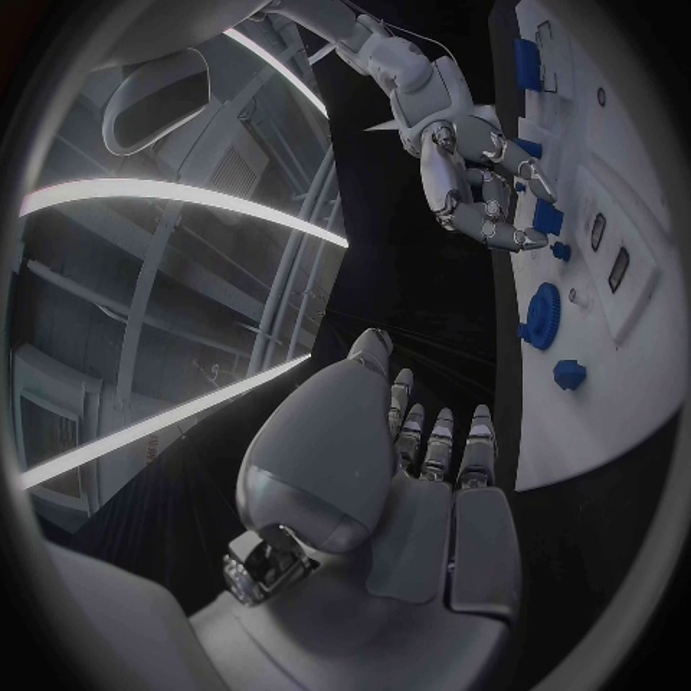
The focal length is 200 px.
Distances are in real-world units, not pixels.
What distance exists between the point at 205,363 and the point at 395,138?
2.491 metres

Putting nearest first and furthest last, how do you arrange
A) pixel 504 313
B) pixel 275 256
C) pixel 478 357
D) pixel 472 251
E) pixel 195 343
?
pixel 504 313 < pixel 478 357 < pixel 472 251 < pixel 195 343 < pixel 275 256

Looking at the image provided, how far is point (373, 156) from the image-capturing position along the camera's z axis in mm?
1164

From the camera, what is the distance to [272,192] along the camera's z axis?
92.32 inches

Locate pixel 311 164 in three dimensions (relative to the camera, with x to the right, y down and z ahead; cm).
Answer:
(-59.1, -234.4, 263.9)

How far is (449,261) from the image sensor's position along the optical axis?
4.105 feet

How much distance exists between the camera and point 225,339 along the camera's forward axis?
2038mm

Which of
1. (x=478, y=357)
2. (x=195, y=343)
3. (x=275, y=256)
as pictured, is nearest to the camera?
(x=478, y=357)

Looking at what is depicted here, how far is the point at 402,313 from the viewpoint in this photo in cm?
126.4

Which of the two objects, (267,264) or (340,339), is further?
(267,264)

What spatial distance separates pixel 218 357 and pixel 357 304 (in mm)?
1705

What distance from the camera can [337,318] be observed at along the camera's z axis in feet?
4.958

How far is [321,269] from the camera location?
2.934 metres

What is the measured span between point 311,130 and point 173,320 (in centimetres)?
273.2

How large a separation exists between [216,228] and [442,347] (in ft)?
7.634

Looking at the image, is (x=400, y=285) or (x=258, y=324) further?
(x=258, y=324)

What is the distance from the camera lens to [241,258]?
202.1cm

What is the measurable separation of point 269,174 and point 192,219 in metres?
1.293

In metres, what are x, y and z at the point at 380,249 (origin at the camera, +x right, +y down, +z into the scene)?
(0.283, -0.681, 1.639)

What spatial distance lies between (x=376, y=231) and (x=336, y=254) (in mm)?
1717

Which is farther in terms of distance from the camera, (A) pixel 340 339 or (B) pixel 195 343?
(B) pixel 195 343

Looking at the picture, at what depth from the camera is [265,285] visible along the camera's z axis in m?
2.315

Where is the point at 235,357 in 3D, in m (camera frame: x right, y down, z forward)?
(-1.351, 0.105, 2.132)
